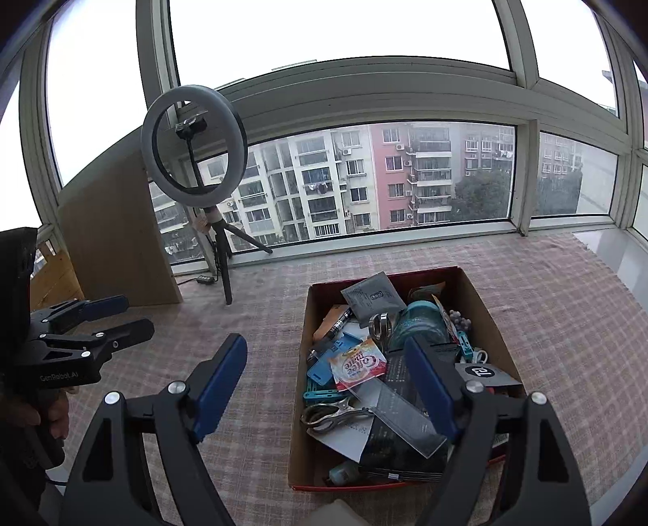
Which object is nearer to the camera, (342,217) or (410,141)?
(410,141)

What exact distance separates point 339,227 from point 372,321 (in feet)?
1.258

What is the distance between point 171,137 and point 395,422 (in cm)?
63.9

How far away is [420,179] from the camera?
0.558 metres

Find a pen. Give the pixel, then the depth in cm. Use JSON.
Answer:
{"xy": [340, 323], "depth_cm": 34.4}

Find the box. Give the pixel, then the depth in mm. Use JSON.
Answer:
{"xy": [299, 404], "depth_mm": 245}

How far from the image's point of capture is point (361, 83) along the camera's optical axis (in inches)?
14.72

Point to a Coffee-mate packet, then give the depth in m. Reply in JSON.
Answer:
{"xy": [357, 364], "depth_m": 0.267}

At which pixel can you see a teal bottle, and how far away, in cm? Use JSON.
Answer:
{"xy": [417, 323], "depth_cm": 27.6}

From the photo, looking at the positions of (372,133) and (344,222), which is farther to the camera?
(344,222)

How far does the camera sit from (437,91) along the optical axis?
36.9 centimetres

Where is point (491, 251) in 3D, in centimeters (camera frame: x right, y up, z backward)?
(42.0, 4.7, -52.5)

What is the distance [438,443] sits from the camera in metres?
0.154

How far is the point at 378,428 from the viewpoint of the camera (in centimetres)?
19.2

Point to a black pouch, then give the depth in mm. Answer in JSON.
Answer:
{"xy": [382, 446], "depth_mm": 176}

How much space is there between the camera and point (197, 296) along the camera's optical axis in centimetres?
58.6

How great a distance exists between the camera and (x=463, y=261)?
20.29 inches

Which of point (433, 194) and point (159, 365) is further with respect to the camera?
point (433, 194)

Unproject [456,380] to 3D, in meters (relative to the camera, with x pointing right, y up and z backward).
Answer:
(0.048, -0.041, -0.076)

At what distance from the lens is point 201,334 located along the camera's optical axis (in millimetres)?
470

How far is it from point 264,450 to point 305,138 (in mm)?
598

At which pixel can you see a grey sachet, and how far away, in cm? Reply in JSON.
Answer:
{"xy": [374, 297], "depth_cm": 35.9}
